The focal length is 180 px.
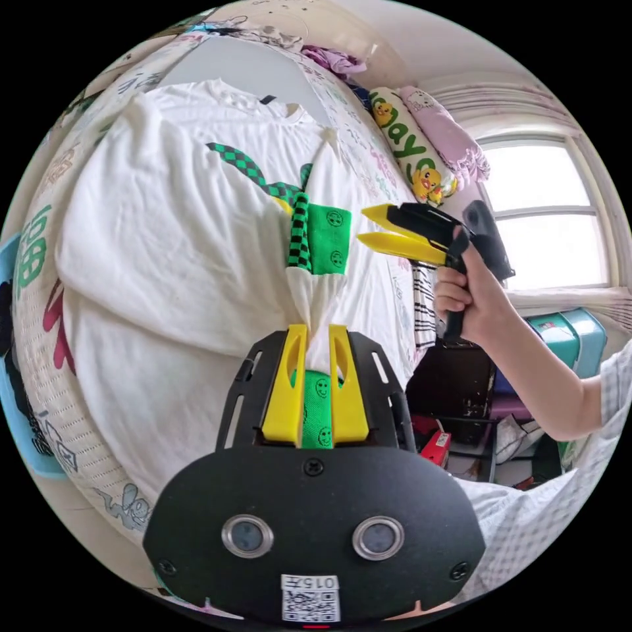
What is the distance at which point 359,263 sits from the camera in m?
0.291

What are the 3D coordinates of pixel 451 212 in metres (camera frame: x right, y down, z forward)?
(1.042, -0.857, 1.077)

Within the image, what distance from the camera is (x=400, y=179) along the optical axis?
0.723 m

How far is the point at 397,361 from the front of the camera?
40.9 centimetres

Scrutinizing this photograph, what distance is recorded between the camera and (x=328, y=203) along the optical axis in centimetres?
25.3

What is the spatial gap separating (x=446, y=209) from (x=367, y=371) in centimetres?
168.3

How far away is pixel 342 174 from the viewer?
0.290m

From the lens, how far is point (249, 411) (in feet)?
0.221

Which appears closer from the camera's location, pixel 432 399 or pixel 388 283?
pixel 388 283

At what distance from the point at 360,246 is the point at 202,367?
0.952 feet

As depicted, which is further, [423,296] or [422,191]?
[422,191]

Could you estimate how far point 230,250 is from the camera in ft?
0.487

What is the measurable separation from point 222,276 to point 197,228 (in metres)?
0.049

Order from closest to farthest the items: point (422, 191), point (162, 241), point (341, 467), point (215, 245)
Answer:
1. point (341, 467)
2. point (162, 241)
3. point (215, 245)
4. point (422, 191)

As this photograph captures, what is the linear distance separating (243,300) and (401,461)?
0.525 feet

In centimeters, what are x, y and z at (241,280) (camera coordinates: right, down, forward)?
(-7.1, -3.8, 15.6)

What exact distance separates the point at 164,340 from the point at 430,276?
3.005 feet

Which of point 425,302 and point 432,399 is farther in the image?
point 432,399

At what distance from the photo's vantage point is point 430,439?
796mm

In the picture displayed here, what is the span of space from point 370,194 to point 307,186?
267 millimetres

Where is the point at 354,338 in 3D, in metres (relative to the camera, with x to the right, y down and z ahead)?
(0.021, 0.010, 0.107)

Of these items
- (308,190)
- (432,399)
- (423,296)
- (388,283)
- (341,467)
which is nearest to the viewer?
(341,467)

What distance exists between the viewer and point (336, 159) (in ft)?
0.942
